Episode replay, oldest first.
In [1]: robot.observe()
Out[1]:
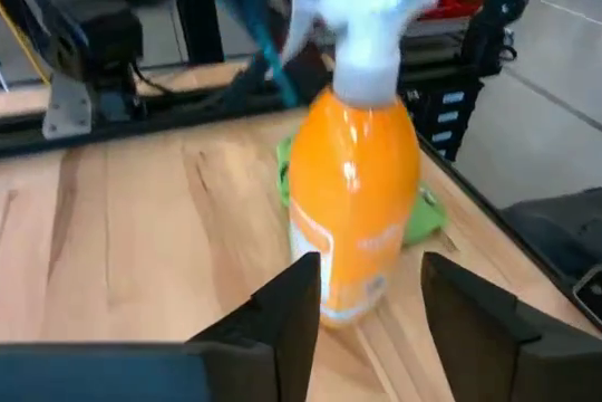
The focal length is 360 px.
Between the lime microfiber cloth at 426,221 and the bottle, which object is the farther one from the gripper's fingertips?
The lime microfiber cloth
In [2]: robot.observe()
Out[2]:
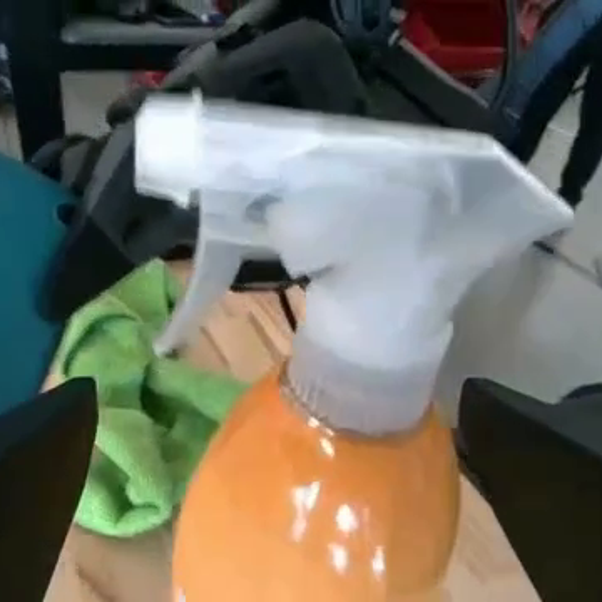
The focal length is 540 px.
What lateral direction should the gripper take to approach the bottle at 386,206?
Right
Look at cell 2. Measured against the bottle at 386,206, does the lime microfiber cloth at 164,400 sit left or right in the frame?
Left
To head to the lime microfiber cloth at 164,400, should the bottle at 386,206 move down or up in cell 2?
Down
